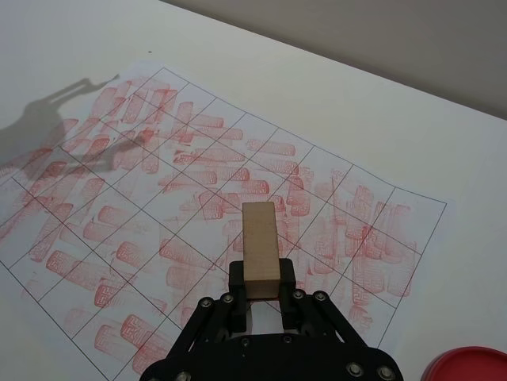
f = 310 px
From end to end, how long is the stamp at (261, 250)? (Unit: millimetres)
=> 54 mm.
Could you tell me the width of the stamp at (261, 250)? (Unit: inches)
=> 0.7 in.
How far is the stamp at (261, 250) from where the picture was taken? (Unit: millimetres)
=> 167 mm.
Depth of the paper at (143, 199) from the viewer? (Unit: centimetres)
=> 22.1 cm.
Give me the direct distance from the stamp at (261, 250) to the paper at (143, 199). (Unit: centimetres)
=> 10.1 cm.
